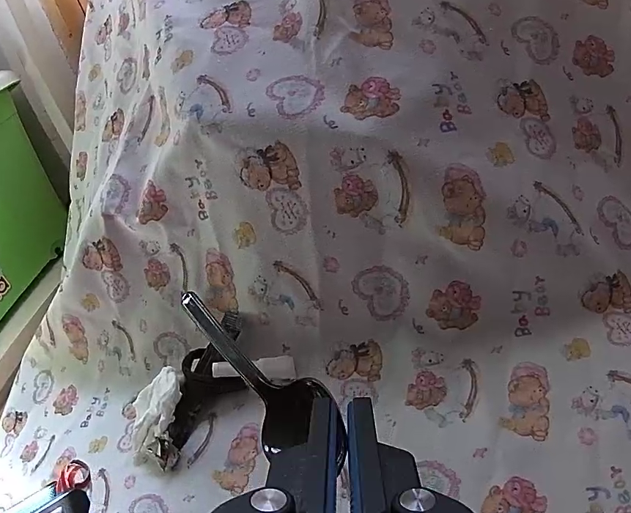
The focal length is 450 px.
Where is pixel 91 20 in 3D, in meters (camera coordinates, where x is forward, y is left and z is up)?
(0.406, 0.250, 0.265)

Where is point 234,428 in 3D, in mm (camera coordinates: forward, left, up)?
(265, 52, -107)

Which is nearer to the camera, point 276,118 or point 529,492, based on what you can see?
point 529,492

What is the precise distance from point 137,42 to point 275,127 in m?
0.207

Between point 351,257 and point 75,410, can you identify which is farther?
point 75,410

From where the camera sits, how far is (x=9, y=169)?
0.490 metres

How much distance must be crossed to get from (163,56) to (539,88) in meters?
0.255

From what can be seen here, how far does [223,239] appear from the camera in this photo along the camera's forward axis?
0.940 feet

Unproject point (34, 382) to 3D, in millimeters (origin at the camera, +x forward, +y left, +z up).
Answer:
(368, 279, -116)

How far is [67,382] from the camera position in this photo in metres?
0.356

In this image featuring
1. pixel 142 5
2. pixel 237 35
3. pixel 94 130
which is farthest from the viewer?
pixel 94 130

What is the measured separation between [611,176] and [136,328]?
0.364 meters

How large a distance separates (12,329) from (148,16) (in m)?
0.402

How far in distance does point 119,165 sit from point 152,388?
16.6 cm

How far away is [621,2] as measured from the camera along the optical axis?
0.220 m

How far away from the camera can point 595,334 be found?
22.3cm

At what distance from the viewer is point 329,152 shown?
0.783ft

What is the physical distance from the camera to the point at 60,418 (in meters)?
0.331

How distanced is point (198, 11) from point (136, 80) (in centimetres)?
9.7

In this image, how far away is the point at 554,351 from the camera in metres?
0.225

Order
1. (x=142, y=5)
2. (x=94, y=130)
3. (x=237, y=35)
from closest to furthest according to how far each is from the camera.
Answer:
1. (x=237, y=35)
2. (x=142, y=5)
3. (x=94, y=130)

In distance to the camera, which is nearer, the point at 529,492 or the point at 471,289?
the point at 529,492

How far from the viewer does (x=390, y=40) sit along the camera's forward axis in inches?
9.76
